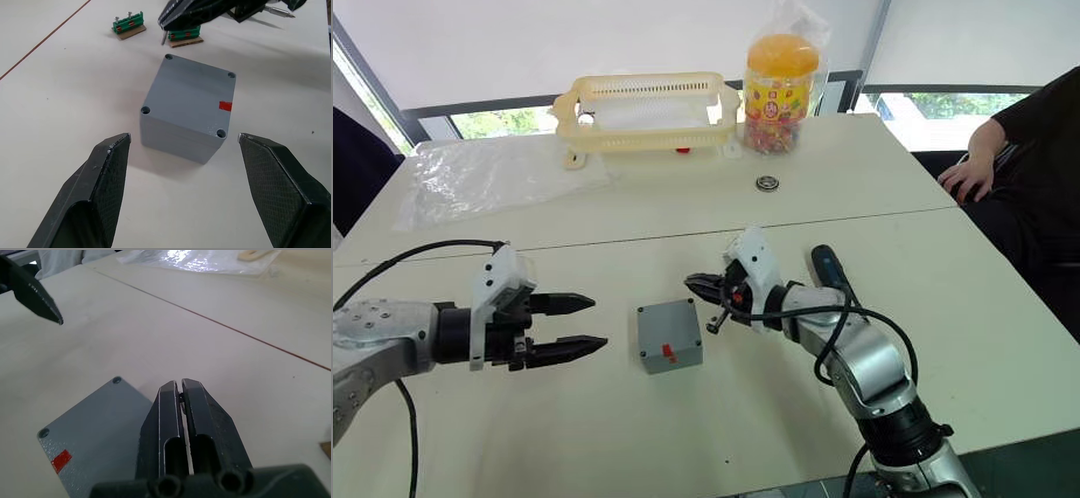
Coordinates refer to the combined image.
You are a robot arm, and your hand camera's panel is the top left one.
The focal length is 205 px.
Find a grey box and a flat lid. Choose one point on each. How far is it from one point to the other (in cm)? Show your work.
Grey box: pixel (176, 142), depth: about 18.0 cm
Flat lid: pixel (186, 92), depth: about 17.5 cm
Difference in the image plane: about 4.4 cm
Depth difference = 18.0 - 17.5 = 0.5 cm
Distance = sqrt(difference in the image plane^2 + depth difference^2) = sqrt(4.4^2 + 0.5^2) = 4.4 cm
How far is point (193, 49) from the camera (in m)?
0.289
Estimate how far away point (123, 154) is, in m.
0.085
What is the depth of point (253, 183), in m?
0.085
